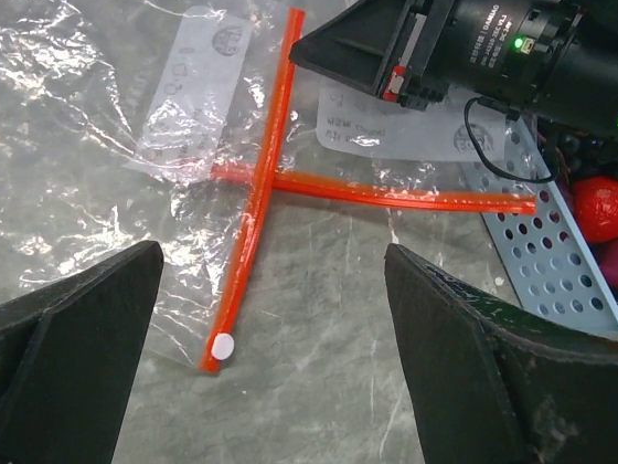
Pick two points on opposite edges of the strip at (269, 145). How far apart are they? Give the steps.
Actual size ≈ 27.4 cm
Opposite edges: (212, 372), (303, 12)
Size in pixels = √((303 - 212)² + (372 - 12)²) = 371 px
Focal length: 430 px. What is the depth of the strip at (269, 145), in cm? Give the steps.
Depth = focal length × actual size / size in pixels = 430 × 27.4 / 371 = 31.8 cm
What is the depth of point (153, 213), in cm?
29.6
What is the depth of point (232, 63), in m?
0.35
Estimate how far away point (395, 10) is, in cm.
25.4
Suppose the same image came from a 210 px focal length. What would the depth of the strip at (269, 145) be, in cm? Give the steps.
Depth = focal length × actual size / size in pixels = 210 × 27.4 / 371 = 15.5 cm
